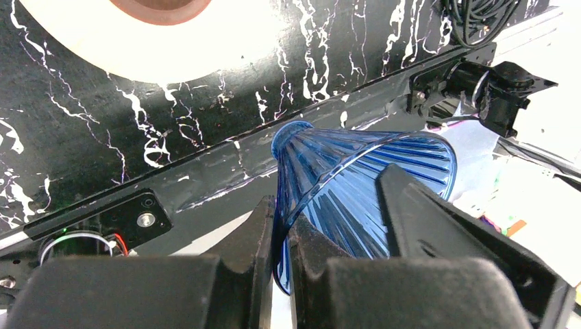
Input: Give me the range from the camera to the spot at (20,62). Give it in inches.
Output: Around 9.3 in.
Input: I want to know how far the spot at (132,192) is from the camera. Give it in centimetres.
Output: Around 33.9 cm.
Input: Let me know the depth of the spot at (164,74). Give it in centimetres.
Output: Around 16.0 cm.
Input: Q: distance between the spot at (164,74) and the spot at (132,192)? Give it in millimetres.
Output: Around 225 mm.
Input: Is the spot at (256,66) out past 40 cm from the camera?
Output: No.
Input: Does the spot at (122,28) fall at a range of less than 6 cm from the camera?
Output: No.
